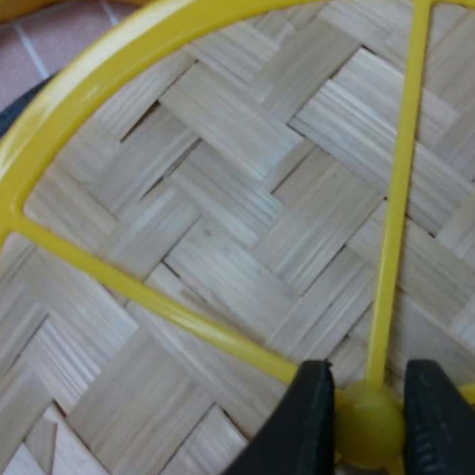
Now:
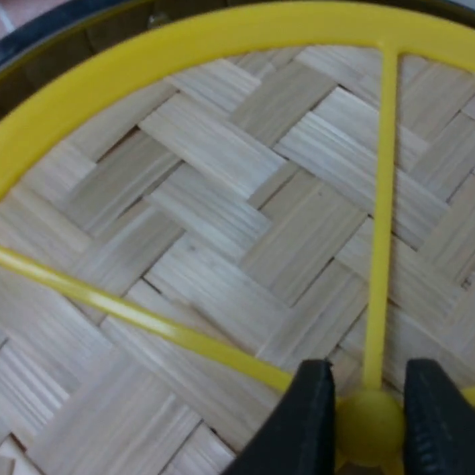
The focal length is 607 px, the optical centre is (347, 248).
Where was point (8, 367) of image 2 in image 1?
[50, 340]
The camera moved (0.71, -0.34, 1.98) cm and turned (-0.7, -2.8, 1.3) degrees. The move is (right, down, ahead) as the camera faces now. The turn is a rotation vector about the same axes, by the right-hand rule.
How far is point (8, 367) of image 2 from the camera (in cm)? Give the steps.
In image 1: (50, 340)
Lens distortion: small
Without the rotation = (50, 340) rotated by (0.7, 2.8, -1.3) degrees = (88, 337)
Disparity in x = 88 - 8 = 80 px
Pixels from centre = 88 - 347 = -259 px
Depth = (focal length · move right - pixels from centre · move ahead) / disparity = (607 · 0.71 - (-259) · 1.98) / 80 = (430.97 - (-512.82)) / 80 = 943.79 / 80 = 11.8 cm
